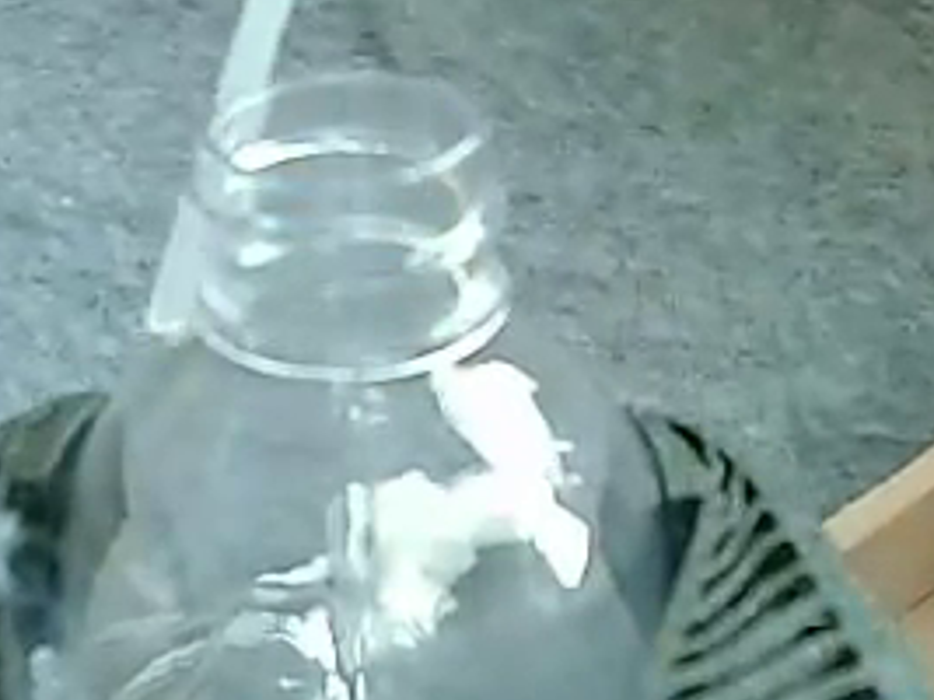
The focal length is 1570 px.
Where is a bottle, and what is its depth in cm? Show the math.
Pixel: (362, 533)
Endpoints: (68, 526), (659, 526)
Size in pixels = 659 - 68 = 591 px
True size: about 4.1 cm
Depth = focal length * true size / size in pixels = 1570 * 4.1 / 591 = 10.9 cm
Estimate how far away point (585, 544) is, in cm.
11.0
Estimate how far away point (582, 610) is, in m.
0.110
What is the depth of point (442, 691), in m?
0.109
